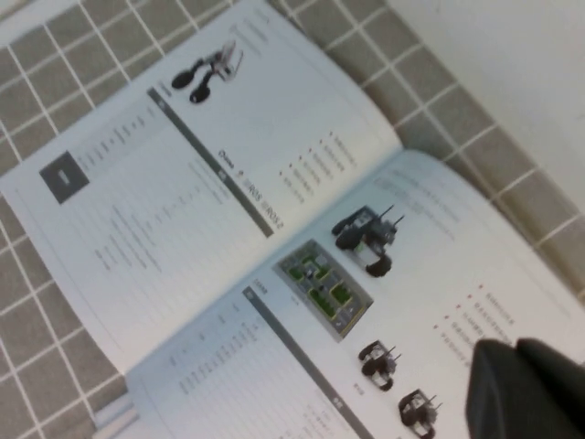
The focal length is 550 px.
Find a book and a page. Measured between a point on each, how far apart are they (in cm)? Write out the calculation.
Book: at (283, 273), depth ≈ 43.1 cm
Page: at (157, 201), depth ≈ 45.6 cm
Difference across the image ≈ 11.9 cm
Depth difference = 45.6 − 43.1 = 2.5 cm
Distance = √(difference across the image² + depth difference²) = √(11.9² + 2.5²) = 12.2 cm
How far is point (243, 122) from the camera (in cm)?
46.7
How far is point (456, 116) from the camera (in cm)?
47.2
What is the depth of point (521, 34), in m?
0.402
